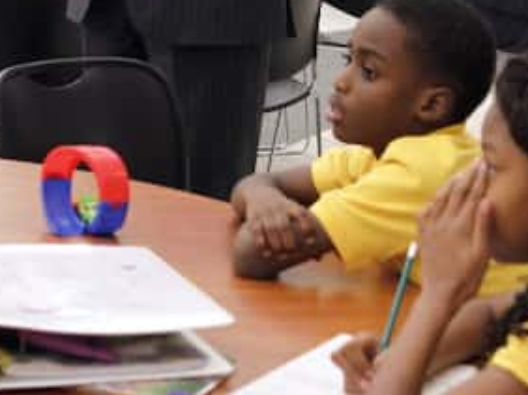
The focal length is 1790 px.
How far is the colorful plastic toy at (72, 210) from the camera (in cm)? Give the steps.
Edge pixels: (84, 144), (84, 237)
Real size ~ 11.9 cm
Size in pixels = 237 - 144 = 93 px
Depth = focal length * real size / size in pixels = 1790 * 11.9 / 93 = 229.0 cm
